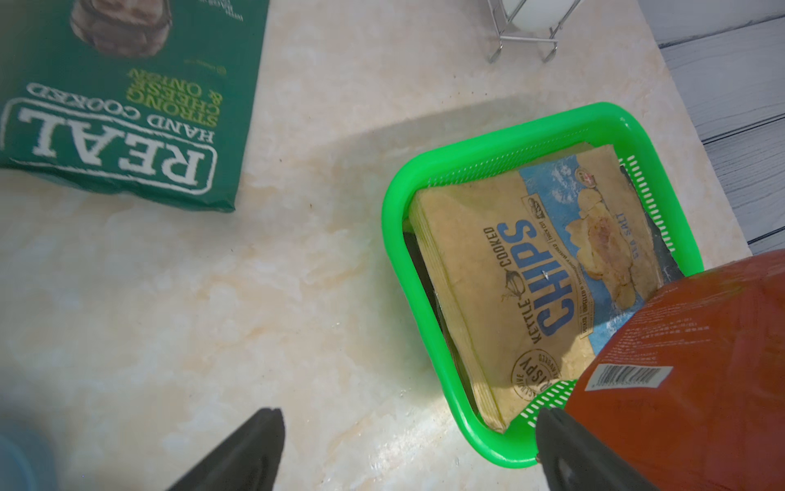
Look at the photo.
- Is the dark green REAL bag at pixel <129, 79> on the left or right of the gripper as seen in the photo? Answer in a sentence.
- In the photo, the dark green REAL bag at pixel <129, 79> is found to the left of the gripper.
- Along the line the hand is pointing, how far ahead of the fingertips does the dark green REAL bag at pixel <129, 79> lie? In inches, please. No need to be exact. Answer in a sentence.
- Along where the gripper points, the separation between its tips and the dark green REAL bag at pixel <129, 79> is 9 inches.
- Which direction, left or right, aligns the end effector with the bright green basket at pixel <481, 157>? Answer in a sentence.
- With the gripper as reference, the bright green basket at pixel <481, 157> sits to the right.
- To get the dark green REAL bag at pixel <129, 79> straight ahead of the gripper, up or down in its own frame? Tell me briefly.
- Shift up.
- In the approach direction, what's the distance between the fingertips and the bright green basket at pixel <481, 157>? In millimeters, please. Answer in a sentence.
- Looking down the gripper's axis, the fingertips are behind the bright green basket at pixel <481, 157> by 214 millimeters.
